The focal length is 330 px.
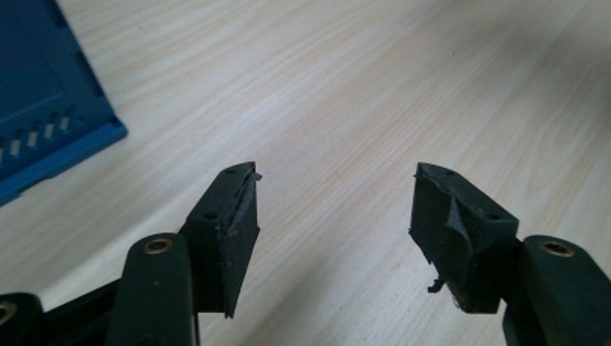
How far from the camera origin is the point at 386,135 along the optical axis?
0.19 meters

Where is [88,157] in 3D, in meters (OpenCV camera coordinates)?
(-0.100, -0.007, 0.151)

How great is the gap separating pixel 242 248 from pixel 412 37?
0.692 ft

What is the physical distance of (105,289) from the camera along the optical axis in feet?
0.22

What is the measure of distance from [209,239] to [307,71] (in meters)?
0.15

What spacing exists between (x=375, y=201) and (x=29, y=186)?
0.509 feet

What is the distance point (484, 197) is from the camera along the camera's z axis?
8.0 cm

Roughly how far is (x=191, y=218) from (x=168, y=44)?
0.16 metres

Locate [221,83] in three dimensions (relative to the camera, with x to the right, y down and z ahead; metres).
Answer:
(-0.047, -0.050, 0.185)

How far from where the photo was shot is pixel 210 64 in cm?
19.0

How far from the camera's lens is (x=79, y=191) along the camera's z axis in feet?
0.47

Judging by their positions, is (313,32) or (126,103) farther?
(313,32)

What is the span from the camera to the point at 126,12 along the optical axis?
7.79 inches

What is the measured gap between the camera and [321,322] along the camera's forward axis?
13.6 centimetres

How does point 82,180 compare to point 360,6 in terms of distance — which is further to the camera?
point 360,6

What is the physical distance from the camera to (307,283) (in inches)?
5.61

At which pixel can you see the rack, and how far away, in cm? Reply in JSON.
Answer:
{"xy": [34, 120], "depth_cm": 12.6}

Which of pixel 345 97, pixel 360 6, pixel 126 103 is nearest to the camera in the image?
pixel 126 103
